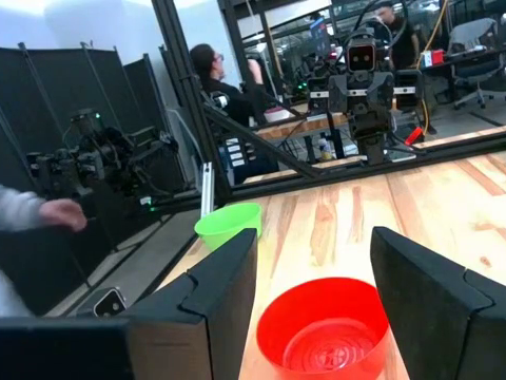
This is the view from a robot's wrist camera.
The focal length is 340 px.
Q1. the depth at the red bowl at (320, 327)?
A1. 35.3 cm

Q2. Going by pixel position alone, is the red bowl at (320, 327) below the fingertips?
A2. yes

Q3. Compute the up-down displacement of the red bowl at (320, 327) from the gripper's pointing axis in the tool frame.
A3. 20.1 cm down

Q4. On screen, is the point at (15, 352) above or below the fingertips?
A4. below

